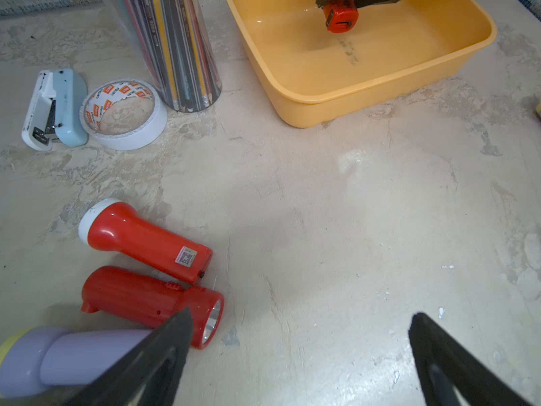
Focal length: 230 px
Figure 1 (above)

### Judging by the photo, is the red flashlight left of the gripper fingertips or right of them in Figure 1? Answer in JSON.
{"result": "left"}

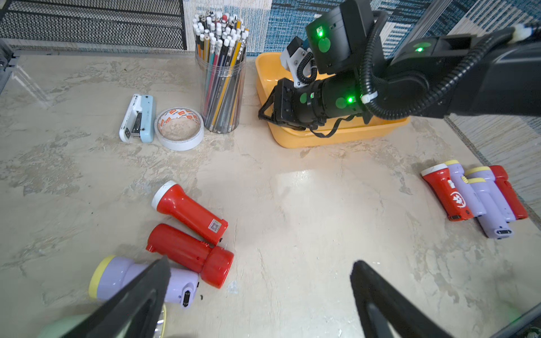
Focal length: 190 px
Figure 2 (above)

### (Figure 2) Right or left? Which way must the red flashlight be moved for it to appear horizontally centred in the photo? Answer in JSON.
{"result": "right"}

